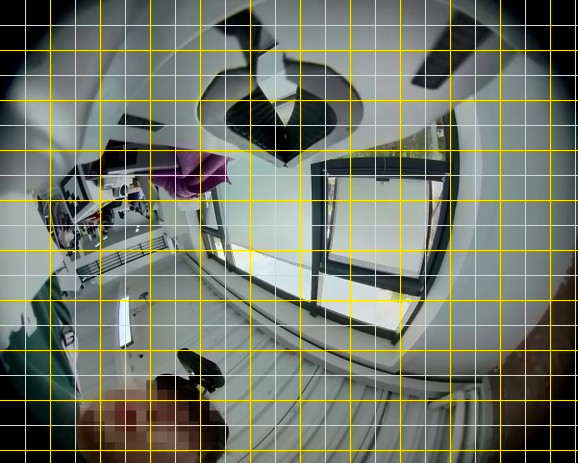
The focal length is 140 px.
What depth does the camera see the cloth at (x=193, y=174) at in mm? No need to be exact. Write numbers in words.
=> one hundred sixty-six millimetres
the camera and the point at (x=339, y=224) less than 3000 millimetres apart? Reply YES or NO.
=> YES
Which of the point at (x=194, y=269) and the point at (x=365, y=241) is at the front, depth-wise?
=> the point at (x=365, y=241)
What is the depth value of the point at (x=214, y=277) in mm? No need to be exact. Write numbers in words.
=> two thousand three hundred sixty millimetres
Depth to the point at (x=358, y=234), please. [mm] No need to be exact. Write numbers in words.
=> one thousand eighty-nine millimetres
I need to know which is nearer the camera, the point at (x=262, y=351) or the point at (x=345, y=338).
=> the point at (x=345, y=338)
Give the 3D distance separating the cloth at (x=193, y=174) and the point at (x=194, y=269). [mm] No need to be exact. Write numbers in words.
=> three thousand five hundred seventy-four millimetres
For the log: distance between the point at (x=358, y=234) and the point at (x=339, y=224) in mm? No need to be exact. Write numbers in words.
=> one hundred ninety-six millimetres
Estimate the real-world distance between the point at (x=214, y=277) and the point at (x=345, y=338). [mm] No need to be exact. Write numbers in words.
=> two thousand three hundred thirty-nine millimetres
